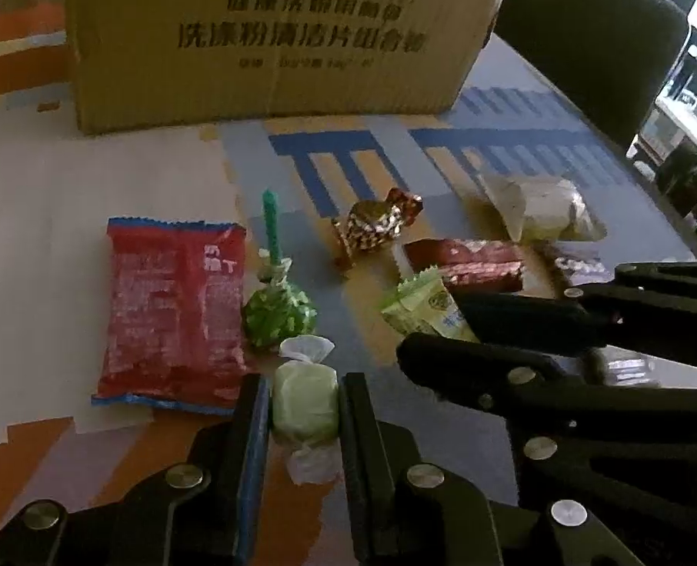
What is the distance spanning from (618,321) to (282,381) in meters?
0.109

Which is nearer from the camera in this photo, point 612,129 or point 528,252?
point 528,252

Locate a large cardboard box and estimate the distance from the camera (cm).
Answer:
[278, 7], 19.2 cm

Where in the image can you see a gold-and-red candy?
(375, 222)

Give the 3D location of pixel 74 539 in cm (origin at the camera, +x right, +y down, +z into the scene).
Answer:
(-4.4, 4.3, 6.0)

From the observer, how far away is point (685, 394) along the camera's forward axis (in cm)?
8.5

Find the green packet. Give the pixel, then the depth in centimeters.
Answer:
(425, 299), 16.3 centimeters

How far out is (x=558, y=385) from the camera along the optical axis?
10.7 centimetres

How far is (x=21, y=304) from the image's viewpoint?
0.492 feet

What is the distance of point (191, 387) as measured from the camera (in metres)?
0.140

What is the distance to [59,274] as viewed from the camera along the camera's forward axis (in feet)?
0.534

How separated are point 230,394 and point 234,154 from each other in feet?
0.431

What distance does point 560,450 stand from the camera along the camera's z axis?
0.088m

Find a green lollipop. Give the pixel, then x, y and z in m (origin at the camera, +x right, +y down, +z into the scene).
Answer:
(278, 311), at (-0.023, 0.009, 0.155)

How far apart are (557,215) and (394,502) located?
19.3 cm

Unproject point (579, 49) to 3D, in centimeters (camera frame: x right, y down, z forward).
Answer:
(38.5, -37.1, 63.6)

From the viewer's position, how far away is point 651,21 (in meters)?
0.544

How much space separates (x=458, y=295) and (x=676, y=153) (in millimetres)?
594

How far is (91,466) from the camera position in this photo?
0.414 feet

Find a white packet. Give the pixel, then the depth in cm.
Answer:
[540, 207], 22.5 cm

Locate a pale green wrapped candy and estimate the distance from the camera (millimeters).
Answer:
[305, 411], 120 millimeters

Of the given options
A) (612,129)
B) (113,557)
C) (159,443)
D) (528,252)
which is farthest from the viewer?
(612,129)

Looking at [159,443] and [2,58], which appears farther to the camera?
[2,58]
